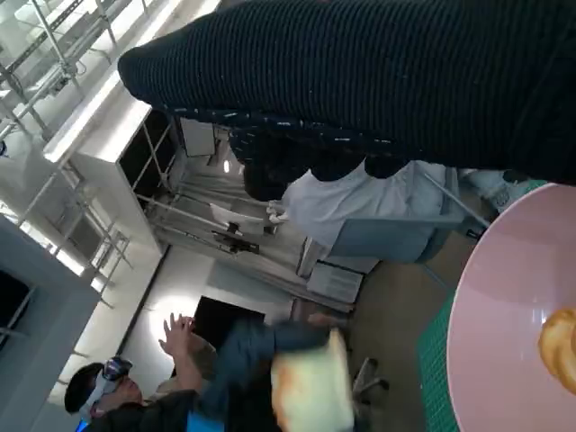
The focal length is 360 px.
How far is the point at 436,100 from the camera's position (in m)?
0.07

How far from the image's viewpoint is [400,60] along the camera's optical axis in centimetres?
6.6

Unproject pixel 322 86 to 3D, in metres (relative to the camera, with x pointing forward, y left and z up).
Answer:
(0.071, -0.007, 0.025)

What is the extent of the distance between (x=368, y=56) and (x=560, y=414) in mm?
288

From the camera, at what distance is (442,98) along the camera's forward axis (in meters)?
0.07

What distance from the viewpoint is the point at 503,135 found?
0.214ft

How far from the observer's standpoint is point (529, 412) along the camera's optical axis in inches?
9.82

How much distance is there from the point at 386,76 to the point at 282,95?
0.82 inches

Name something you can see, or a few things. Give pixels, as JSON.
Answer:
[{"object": "person", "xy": [117, 396]}]

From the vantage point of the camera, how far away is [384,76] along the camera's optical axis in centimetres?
6.7

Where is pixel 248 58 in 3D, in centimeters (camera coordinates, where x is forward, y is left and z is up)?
(7.4, 0.8, 3.2)

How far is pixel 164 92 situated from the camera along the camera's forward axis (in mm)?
83

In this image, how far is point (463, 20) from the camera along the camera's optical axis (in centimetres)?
6.2
